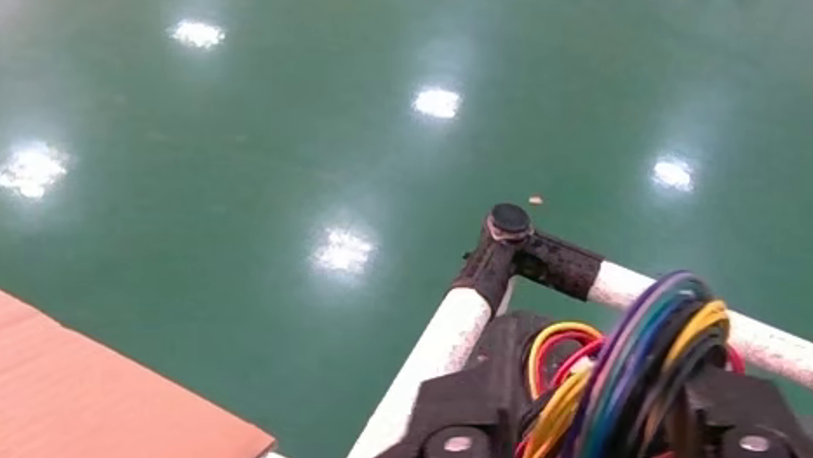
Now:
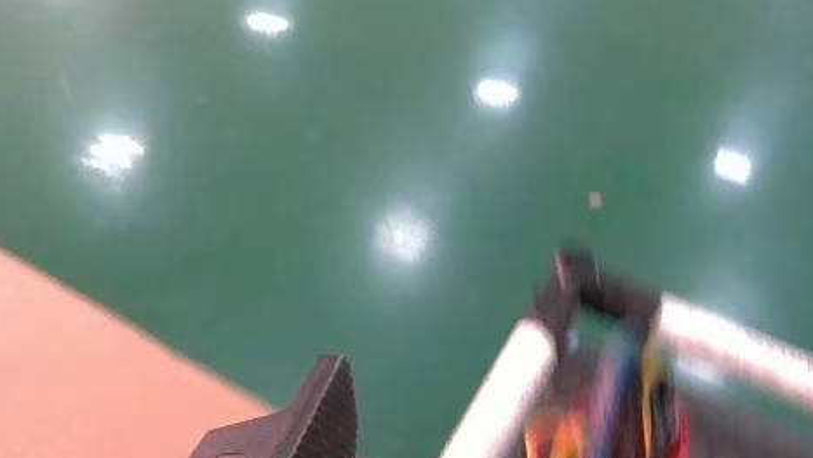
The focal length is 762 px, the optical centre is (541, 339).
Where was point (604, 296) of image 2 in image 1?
[542, 262]
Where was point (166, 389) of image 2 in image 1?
[54, 367]
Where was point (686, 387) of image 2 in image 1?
hidden
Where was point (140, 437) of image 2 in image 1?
[20, 417]
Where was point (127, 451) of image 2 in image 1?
[4, 431]
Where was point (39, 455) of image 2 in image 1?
out of view
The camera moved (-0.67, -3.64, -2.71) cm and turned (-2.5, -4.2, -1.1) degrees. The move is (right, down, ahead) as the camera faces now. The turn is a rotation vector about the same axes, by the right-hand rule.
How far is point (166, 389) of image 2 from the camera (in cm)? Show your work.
In image 1: (54, 367)
Lens distortion: small
With the camera's turn undone = (54, 367) rotated by (2.5, 4.2, 1.1) degrees = (129, 325)
Shift in y = 325 - 389 = -64 px
Pixels from centre = 325 - 339 = -14 px
Depth = (focal length · move down - pixels from centre · move ahead) / shift = (762 · (-3.64) - (-14) · (-2.71)) / (-64) = (-2773.68 - 37.94) / (-64) = -2811.62 / (-64) = 43.9 cm
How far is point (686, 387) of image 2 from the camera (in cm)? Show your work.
In image 1: hidden, so can't triangulate
Estimated depth ≈ 53.7 cm
